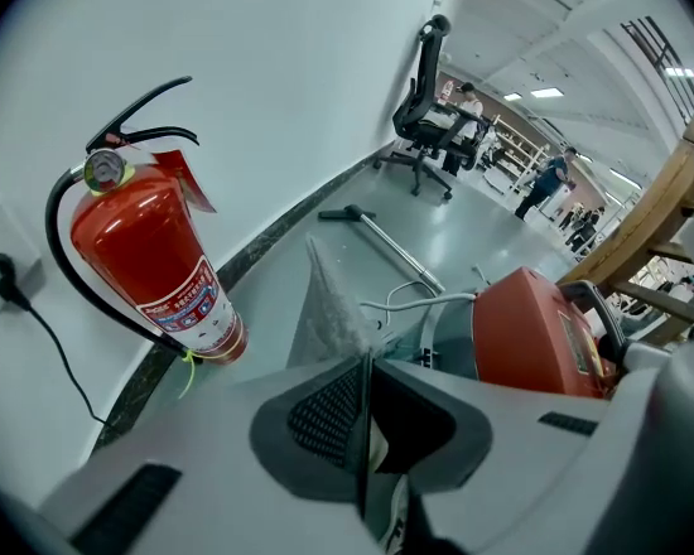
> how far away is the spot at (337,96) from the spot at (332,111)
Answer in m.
0.055 meters
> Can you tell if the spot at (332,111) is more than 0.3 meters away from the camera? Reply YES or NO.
YES
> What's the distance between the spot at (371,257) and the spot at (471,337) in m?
0.579 meters
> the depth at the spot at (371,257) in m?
0.715 meters
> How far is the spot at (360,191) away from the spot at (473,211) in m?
1.151 meters
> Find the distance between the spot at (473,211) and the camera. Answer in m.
1.443 meters
